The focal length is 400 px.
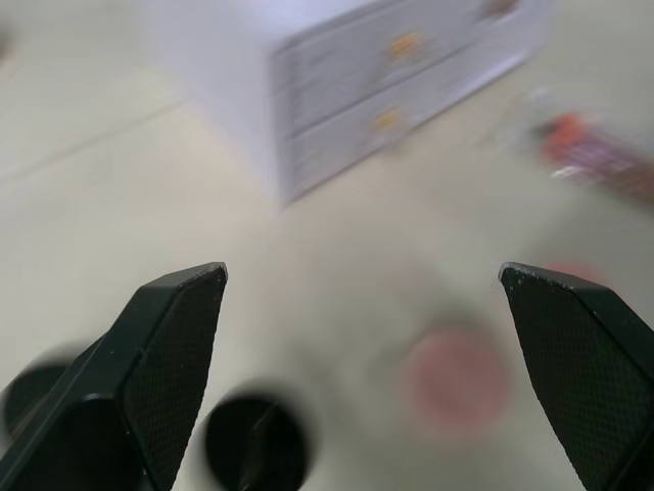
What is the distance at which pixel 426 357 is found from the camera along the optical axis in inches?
8.52

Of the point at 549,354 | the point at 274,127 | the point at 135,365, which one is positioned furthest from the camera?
the point at 274,127

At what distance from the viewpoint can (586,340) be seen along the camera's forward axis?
6.9cm

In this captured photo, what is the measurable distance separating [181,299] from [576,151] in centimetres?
32.3

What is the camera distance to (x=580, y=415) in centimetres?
6.9

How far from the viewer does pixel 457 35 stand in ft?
0.839

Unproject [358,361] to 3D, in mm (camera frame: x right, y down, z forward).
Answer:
(17, 64, 216)

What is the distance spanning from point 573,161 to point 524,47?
0.395 ft

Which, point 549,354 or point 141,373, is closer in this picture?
point 141,373

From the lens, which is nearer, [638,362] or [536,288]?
[638,362]

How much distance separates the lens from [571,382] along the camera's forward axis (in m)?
0.072

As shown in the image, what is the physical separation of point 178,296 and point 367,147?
0.225m

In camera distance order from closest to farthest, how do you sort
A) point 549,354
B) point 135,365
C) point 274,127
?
point 135,365
point 549,354
point 274,127

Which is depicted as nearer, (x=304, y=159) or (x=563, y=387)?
(x=563, y=387)

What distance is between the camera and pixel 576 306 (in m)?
0.072

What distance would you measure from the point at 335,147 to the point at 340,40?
0.070 metres

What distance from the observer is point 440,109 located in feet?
1.023

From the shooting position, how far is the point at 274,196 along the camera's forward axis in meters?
0.278

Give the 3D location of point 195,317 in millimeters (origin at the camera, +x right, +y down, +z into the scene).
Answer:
(-26, 15, 79)

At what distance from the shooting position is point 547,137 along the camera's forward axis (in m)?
0.316

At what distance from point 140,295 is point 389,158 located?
0.834 ft

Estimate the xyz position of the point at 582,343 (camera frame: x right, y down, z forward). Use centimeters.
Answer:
(4.5, 1.8, 7.0)

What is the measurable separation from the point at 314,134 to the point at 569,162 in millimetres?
203
